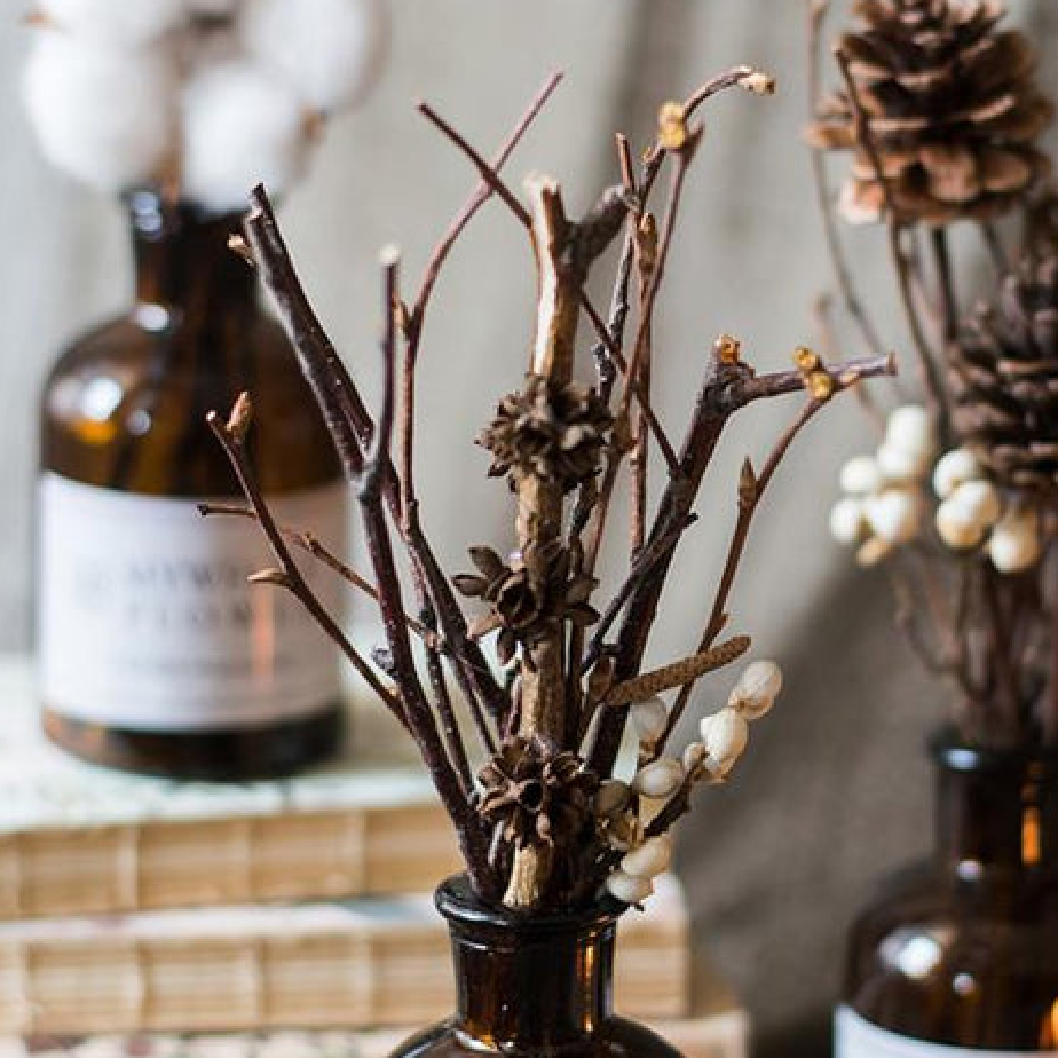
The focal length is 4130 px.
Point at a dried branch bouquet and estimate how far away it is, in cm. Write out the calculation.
Pixel: (550, 603)
Opposite edges: (550, 81), (550, 905)
Size in pixels = 905 - 81 = 824 px
Physical size: about 14.9 cm
Depth = focal length * physical size / size in pixels = 4130 * 14.9 / 824 = 74.7 cm
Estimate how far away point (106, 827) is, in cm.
90.6
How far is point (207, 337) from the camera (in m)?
0.904
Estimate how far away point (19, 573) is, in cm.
108.5
